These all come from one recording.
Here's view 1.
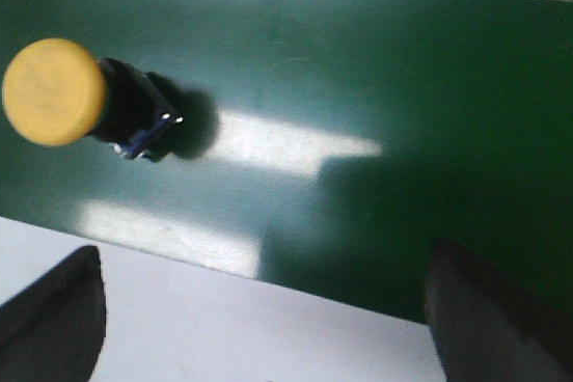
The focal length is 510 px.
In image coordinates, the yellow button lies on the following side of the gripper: left.
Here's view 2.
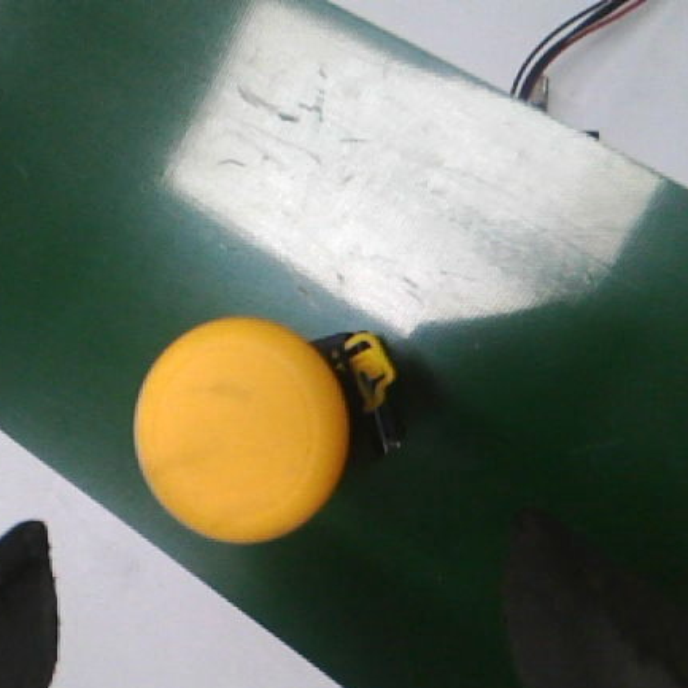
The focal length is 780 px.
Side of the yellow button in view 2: left.
